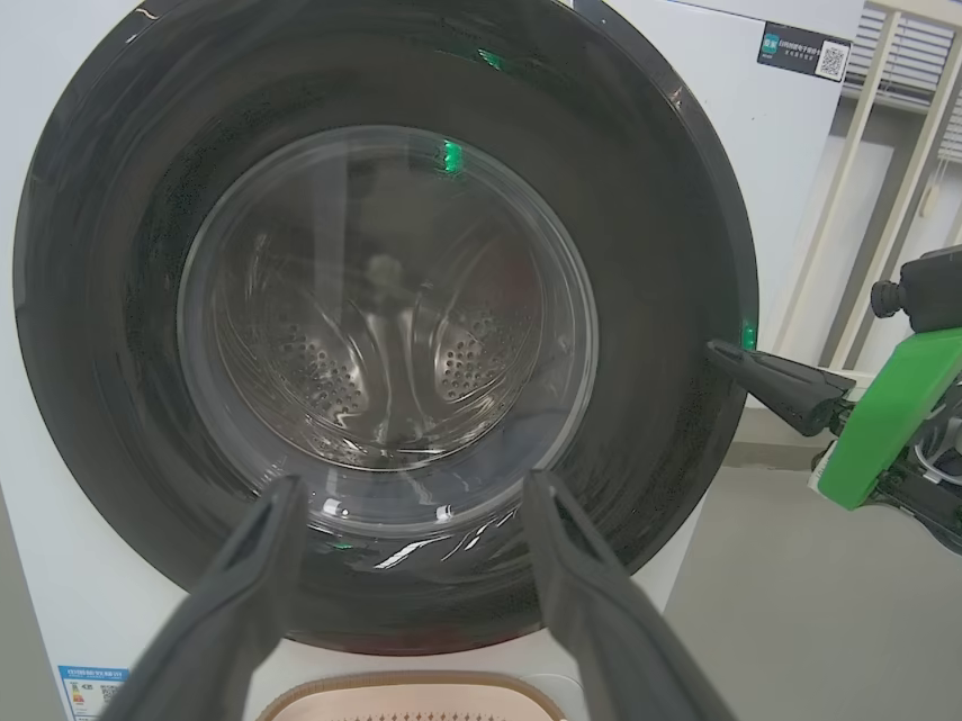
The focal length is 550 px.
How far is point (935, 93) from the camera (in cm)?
123.0
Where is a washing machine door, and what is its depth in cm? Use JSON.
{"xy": [95, 338], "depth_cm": 35.4}
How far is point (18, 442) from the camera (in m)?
0.400
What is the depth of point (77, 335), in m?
0.347
